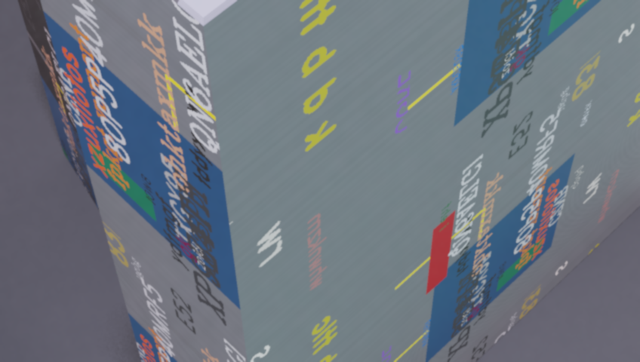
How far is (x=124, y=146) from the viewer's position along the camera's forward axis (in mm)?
316

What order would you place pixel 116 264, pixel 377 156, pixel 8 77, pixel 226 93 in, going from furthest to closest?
pixel 8 77
pixel 116 264
pixel 377 156
pixel 226 93

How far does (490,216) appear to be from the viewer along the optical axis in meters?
0.42

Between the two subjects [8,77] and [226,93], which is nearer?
[226,93]

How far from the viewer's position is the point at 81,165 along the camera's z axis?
0.54m

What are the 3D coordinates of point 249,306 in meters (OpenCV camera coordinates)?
(-0.016, 0.028, 0.331)

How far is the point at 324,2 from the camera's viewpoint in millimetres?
264

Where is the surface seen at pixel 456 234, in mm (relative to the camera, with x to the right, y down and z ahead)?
(38, 15, 409)

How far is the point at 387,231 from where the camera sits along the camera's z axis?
366mm

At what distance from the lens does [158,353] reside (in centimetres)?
42.1

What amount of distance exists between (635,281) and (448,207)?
17.1 cm

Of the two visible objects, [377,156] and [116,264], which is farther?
[116,264]

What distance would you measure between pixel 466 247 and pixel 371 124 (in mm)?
117

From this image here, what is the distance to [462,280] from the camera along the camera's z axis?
0.44m

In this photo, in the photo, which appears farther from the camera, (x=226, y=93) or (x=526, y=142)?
(x=526, y=142)

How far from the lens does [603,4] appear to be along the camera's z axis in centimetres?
37.6

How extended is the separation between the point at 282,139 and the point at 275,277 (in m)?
0.05

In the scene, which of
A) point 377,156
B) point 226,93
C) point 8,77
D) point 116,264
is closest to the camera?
point 226,93

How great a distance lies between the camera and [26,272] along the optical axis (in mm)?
541

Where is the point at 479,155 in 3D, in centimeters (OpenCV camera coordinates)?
(4.2, -0.7, 38.1)

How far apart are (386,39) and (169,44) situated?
0.179 feet

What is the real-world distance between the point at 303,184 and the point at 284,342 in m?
0.07

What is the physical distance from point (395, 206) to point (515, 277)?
13.7 cm
